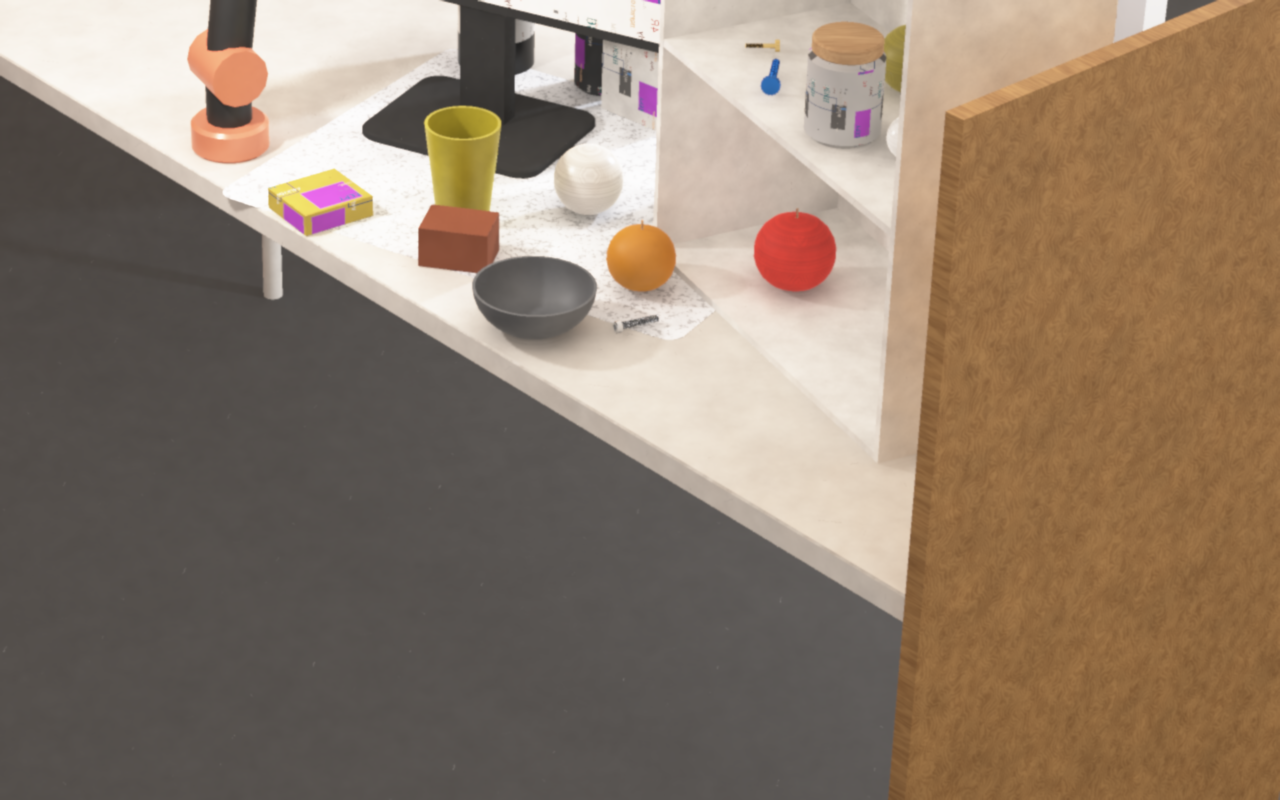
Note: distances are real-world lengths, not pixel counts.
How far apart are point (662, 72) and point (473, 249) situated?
26.3 cm

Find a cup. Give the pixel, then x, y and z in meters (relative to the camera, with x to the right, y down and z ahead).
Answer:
(463, 155), at (-0.181, -0.250, 3.445)

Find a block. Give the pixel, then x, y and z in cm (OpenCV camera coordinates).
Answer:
(458, 238), at (-18.3, -16.3, 340.3)

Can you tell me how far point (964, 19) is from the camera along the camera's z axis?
115.13 inches

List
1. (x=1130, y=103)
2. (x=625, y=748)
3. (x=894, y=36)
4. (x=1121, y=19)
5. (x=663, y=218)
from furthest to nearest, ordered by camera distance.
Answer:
1. (x=1121, y=19)
2. (x=625, y=748)
3. (x=663, y=218)
4. (x=894, y=36)
5. (x=1130, y=103)

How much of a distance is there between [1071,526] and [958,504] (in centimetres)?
18.2

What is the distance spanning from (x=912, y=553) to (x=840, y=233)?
2.206 ft

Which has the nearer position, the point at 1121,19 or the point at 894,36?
the point at 894,36

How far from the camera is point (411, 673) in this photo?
4.26 metres

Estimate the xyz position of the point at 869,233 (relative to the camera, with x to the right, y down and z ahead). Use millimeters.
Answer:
(238, -173, 3498)

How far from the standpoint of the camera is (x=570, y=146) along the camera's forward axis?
366.1 cm

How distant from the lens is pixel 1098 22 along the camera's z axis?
299.8 centimetres

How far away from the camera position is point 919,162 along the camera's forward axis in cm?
297.8

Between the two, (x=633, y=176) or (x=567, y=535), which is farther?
(x=567, y=535)

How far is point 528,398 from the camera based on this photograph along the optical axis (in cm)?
484.9

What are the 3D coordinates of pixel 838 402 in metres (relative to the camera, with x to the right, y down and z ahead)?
(0.189, 0.002, 3.207)

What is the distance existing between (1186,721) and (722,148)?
0.74 m

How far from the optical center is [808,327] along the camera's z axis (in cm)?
332.9

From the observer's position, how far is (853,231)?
3504 millimetres
